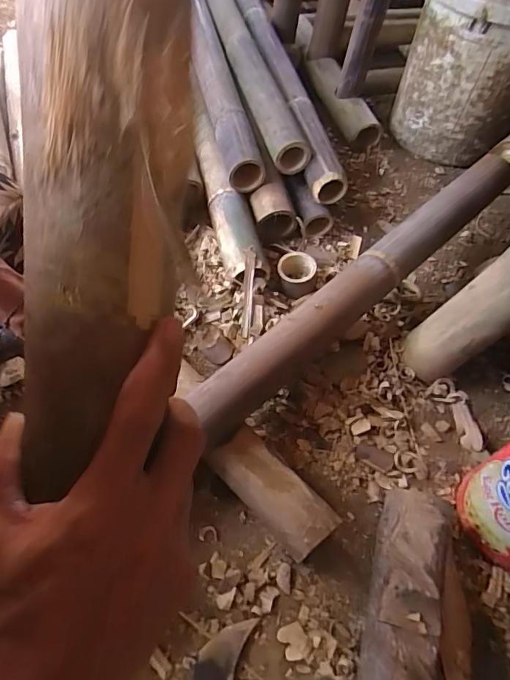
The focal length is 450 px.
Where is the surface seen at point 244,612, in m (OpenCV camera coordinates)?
(-0.013, 0.298, 0.497)

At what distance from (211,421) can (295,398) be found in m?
0.16

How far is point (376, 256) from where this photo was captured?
660 mm

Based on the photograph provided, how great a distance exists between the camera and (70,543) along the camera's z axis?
0.566ft

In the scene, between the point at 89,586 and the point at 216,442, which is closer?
the point at 89,586

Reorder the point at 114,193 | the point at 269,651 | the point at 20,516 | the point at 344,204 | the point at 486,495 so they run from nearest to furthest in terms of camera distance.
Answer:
the point at 114,193 → the point at 20,516 → the point at 269,651 → the point at 486,495 → the point at 344,204

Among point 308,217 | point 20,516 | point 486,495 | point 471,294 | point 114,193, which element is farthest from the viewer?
point 308,217

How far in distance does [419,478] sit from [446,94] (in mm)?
763

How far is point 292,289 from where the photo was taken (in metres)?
0.72

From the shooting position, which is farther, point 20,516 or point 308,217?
point 308,217

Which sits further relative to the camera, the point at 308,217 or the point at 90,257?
the point at 308,217

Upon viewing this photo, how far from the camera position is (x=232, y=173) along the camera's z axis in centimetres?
76.6

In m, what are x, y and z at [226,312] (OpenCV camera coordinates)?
(-0.046, -0.043, 0.685)

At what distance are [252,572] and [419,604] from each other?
0.584 ft

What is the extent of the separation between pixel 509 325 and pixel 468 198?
264 mm

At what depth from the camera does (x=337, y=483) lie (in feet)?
1.93

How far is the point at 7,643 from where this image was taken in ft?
0.54

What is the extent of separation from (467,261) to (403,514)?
0.52 m

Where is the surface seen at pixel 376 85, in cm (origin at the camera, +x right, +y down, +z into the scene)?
(29.5, -62.7, 111.5)

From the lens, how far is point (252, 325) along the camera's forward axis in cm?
67.4

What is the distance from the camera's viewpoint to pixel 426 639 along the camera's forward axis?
18.22 inches

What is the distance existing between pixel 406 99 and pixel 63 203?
41.23 inches

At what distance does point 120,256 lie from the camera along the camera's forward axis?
0.17 m
